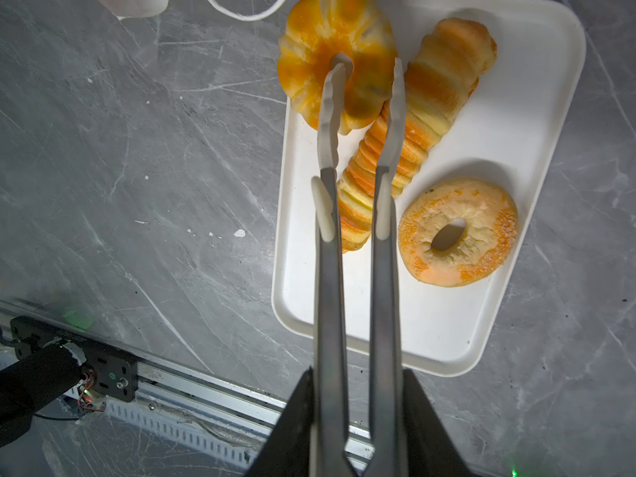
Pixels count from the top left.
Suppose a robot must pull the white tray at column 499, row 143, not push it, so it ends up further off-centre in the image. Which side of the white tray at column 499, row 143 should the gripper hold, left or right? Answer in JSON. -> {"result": "right"}
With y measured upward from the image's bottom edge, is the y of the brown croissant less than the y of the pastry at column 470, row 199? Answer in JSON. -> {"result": "no"}
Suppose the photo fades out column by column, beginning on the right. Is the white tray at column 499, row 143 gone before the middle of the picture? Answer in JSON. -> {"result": "yes"}
